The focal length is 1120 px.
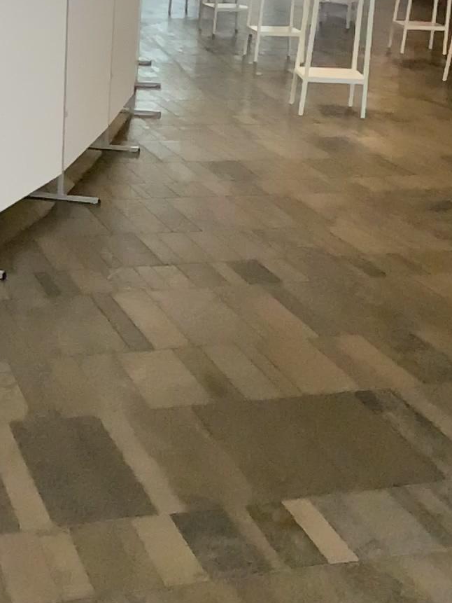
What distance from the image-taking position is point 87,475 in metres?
3.10

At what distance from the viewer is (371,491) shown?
3158mm

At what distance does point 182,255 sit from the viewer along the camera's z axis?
4.96 m

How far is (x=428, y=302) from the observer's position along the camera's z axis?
4.66m

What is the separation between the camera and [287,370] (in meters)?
3.90

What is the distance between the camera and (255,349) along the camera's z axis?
4.05m
